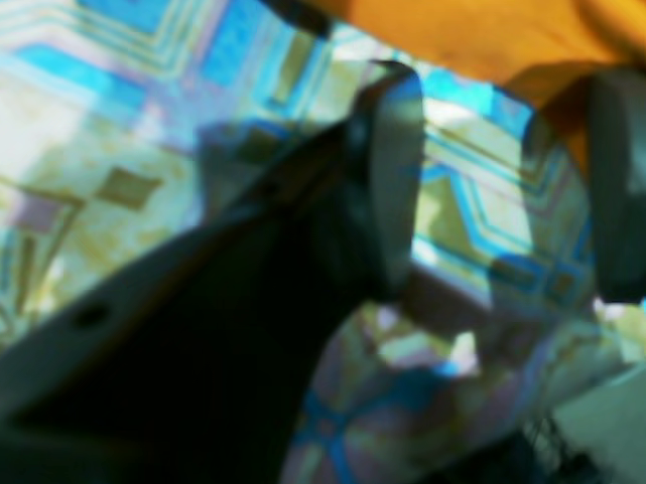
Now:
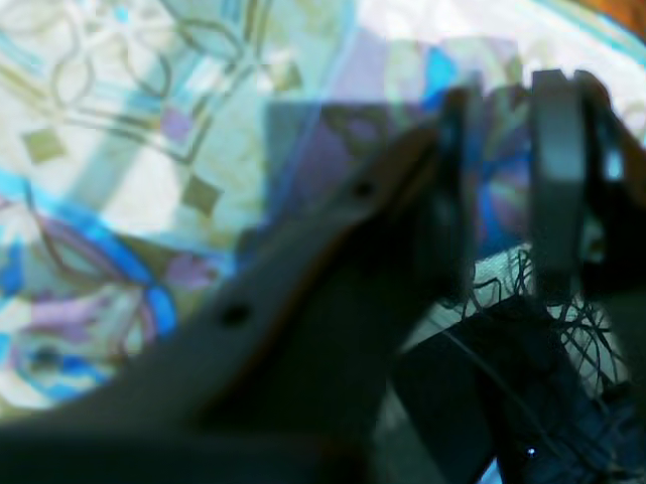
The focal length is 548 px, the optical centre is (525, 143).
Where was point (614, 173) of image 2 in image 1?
on the gripper
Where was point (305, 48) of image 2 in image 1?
hidden
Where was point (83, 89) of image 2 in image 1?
out of view
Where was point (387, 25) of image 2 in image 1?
hidden
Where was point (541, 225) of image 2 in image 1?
on the gripper
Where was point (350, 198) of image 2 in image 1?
on the gripper
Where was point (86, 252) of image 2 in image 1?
out of view
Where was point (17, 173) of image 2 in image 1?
out of view
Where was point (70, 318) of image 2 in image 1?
out of view
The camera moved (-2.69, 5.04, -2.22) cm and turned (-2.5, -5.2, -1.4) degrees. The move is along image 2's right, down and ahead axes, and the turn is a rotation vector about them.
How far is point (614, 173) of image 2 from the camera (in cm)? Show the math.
In image 1: it moves with the camera, so can't triangulate
Depth ≈ 9.3 cm
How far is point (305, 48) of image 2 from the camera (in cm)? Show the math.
In image 1: hidden, so can't triangulate
Depth ≈ 12.7 cm
